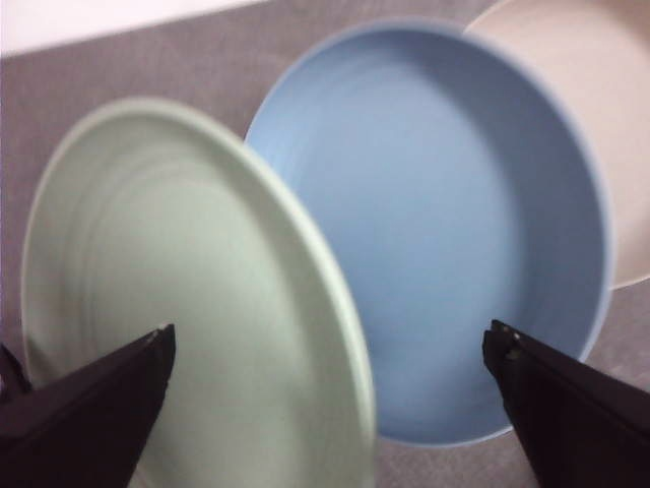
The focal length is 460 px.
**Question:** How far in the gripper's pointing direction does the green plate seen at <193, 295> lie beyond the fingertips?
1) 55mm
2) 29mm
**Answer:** 1) 55mm

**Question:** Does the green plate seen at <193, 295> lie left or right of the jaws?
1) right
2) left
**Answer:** 2) left

